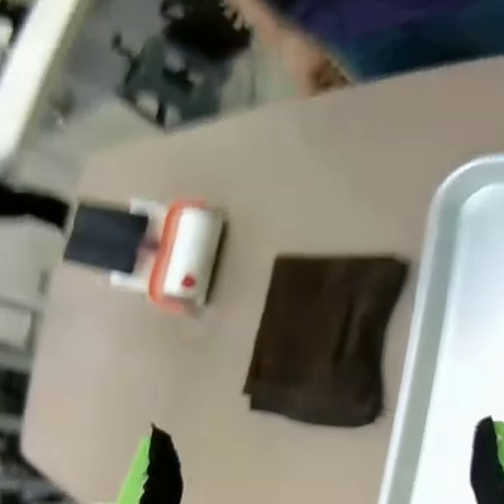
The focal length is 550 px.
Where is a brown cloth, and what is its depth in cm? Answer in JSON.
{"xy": [318, 355], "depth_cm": 51.2}
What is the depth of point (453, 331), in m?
0.44
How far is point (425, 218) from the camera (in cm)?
48.8
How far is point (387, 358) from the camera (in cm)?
47.4
